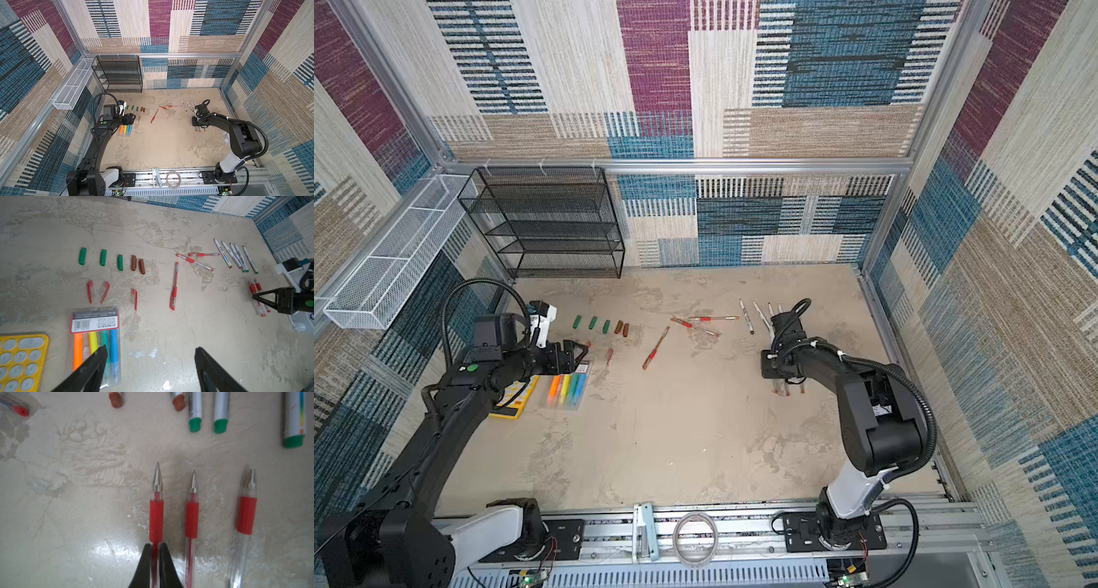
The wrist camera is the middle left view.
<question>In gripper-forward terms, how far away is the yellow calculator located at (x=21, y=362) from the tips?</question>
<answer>About 5.0 cm.</answer>
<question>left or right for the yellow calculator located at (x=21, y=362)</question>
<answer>Left.</answer>
